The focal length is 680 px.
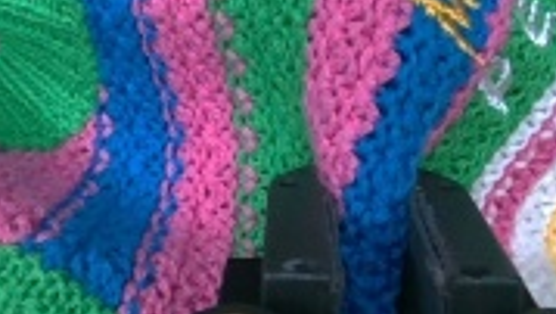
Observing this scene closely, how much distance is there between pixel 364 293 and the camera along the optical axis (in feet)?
0.281

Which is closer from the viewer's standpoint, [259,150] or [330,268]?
[330,268]

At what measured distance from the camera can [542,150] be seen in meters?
0.098

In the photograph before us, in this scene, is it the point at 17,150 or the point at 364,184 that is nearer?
the point at 364,184

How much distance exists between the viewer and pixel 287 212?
8.3 cm

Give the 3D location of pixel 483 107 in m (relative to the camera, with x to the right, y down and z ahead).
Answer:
(0.029, -0.007, 0.096)

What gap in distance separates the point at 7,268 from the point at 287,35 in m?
0.050

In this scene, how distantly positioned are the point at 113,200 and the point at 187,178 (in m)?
0.012

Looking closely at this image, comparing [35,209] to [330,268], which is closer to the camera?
[330,268]

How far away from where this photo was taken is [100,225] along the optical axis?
9.7 cm

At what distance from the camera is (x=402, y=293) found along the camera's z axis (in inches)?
3.41

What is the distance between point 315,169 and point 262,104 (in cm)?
1.2

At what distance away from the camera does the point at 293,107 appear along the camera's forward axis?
0.300 feet

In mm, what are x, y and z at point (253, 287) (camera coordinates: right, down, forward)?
(-3, 15, 79)

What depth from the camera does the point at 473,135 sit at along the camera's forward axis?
9.6 centimetres

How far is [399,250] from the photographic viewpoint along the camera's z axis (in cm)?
8.6

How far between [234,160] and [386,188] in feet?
0.077
